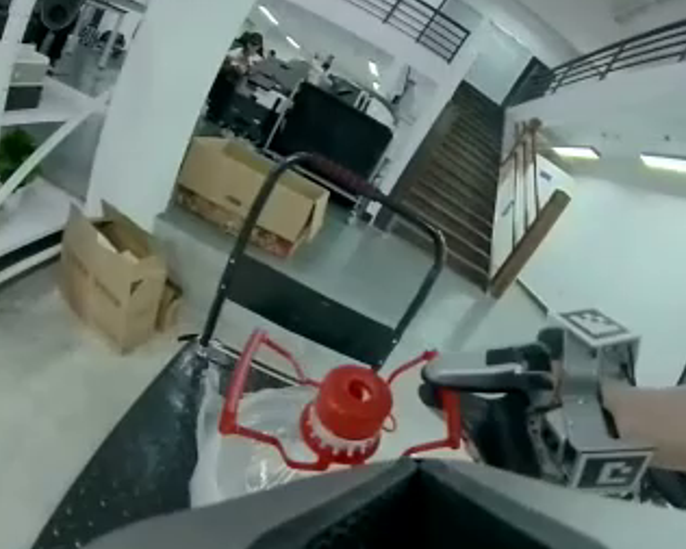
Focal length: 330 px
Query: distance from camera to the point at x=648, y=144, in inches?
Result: The point at x=648, y=144 has a depth from the camera of 108.1 in.
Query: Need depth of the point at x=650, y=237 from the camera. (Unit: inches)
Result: The camera sees the point at x=650, y=237 at a depth of 104.7 in.
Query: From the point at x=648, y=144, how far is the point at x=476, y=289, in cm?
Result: In the real scene, the point at x=648, y=144 and the point at x=476, y=289 are separated by 289.2 cm, point to point.
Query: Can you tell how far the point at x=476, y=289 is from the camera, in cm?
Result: The point at x=476, y=289 appears at a camera distance of 300.7 cm.
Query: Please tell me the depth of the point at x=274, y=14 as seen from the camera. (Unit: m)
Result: The point at x=274, y=14 sits 6.346 m from the camera.
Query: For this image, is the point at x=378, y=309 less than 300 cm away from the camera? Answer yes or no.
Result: yes
